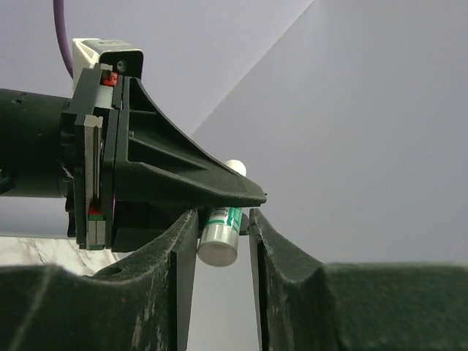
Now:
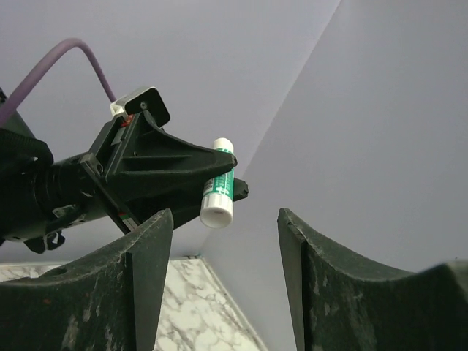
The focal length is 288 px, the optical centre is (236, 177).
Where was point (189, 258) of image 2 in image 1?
hidden
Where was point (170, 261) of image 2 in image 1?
[68, 241]
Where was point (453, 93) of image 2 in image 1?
[391, 124]
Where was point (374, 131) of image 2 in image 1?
[317, 142]
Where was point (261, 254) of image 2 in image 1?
hidden
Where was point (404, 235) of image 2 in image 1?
[326, 246]
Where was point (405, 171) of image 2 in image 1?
[337, 186]
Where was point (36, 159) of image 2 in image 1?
moved
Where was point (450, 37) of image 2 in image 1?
[397, 73]
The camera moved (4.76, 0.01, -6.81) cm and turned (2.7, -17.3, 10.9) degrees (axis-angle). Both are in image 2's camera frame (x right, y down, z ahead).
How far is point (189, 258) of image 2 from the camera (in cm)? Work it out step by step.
Same point in image 1: hidden, so can't triangulate
Estimated depth ≈ 98.9 cm
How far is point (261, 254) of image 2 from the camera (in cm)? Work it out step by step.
Same point in image 1: hidden, so can't triangulate
Estimated depth ≈ 86.0 cm
